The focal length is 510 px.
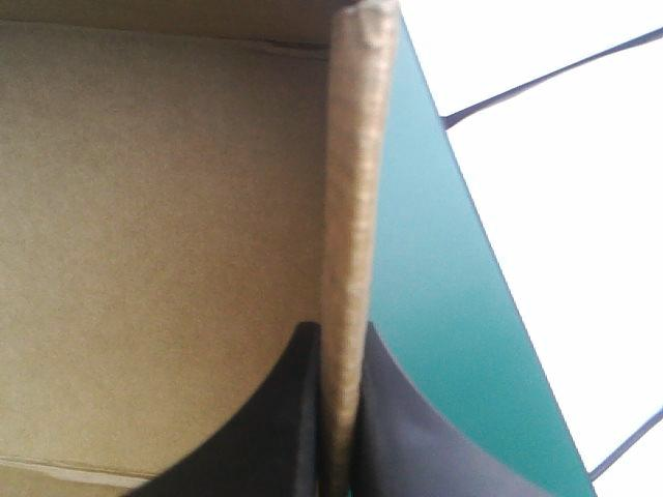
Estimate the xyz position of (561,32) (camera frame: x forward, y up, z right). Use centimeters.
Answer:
(30.2, 11.2, 13.5)

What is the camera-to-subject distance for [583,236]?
1.018 ft

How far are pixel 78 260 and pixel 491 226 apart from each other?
218 millimetres

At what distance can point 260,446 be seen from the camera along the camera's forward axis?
7.0 centimetres

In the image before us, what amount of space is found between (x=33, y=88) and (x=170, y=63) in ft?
0.143

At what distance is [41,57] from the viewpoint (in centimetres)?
15.5

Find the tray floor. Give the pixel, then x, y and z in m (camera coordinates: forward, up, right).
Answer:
(156,207), at (0.166, 0.005, -0.056)

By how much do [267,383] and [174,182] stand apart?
9.4cm

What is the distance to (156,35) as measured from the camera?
15.2 cm

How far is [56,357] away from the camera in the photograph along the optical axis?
18.2 centimetres

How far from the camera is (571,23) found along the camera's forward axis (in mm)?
303

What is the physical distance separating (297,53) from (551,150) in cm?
20.8

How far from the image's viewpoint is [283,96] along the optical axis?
0.155 meters

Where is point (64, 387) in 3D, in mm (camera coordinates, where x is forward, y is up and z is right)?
(184, -58, -95)

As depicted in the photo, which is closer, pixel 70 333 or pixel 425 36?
pixel 70 333

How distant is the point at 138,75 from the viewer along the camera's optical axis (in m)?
0.156

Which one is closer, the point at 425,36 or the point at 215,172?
the point at 215,172

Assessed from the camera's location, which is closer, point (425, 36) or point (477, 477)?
point (477, 477)
